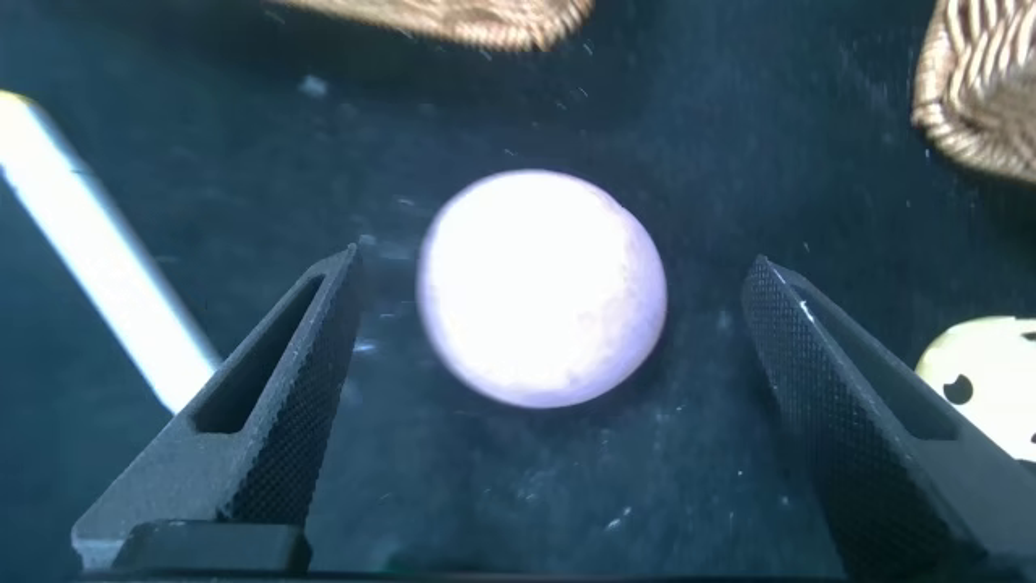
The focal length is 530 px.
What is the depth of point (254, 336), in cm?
9.5
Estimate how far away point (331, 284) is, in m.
0.109
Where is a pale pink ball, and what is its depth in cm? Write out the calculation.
Position in the image: (541, 276)
Edges: (418, 289), (666, 289)
Apparent size = 666 − 418 = 248 px
Actual size ≈ 6.6 cm
Depth = focal length × actual size / apparent size = 530 × 6.6 / 248 = 14.1 cm
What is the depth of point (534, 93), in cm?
17.4
